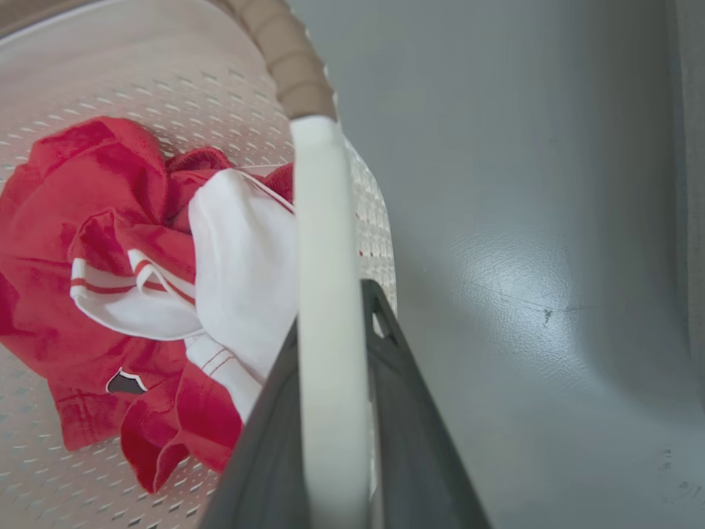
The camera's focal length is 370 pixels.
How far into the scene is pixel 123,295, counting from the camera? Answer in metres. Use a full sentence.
From the lens, pixel 123,295 is about 0.146 m away.
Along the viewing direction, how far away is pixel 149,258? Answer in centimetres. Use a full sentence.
The camera sees pixel 149,258 at a depth of 14.1 cm.
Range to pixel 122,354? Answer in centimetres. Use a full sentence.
The camera is separated from pixel 122,354 by 19.0 cm.
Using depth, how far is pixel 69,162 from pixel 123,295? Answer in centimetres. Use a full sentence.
The segment joining pixel 69,162 and pixel 123,295 has a length of 6.8 cm.
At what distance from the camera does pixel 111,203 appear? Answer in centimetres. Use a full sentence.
Pixel 111,203 sits 15.1 cm from the camera.
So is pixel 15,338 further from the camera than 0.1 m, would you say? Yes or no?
yes
